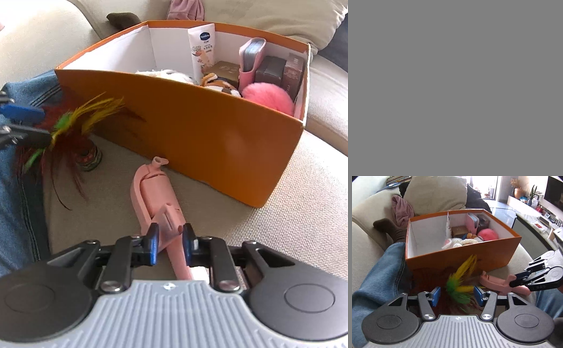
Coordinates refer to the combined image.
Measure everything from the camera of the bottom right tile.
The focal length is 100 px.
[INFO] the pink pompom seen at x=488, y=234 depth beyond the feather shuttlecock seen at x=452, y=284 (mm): 127
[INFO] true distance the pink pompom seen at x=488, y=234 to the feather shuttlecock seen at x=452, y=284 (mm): 218
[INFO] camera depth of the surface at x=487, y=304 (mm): 79
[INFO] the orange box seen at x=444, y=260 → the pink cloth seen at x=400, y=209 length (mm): 462
